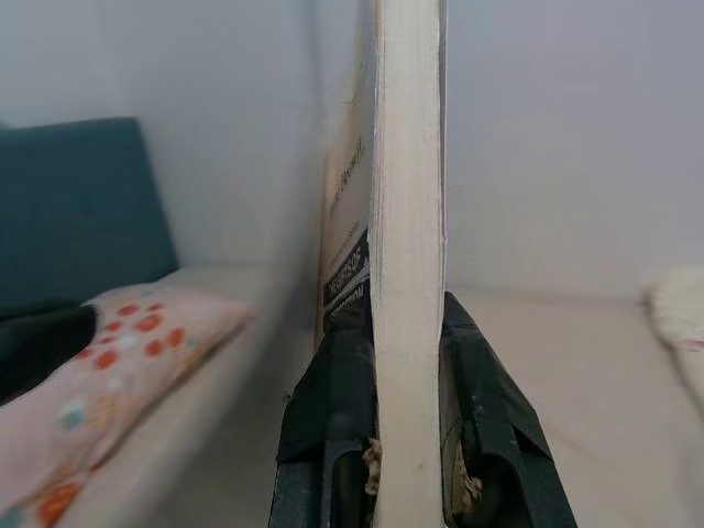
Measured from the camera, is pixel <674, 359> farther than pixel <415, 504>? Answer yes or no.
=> Yes
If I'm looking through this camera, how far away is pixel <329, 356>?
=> About 68 millimetres
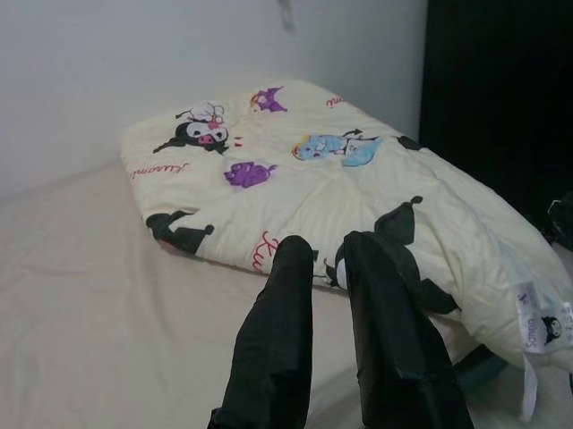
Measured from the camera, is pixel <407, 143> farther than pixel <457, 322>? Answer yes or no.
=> Yes
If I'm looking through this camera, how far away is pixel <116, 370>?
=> About 557 millimetres
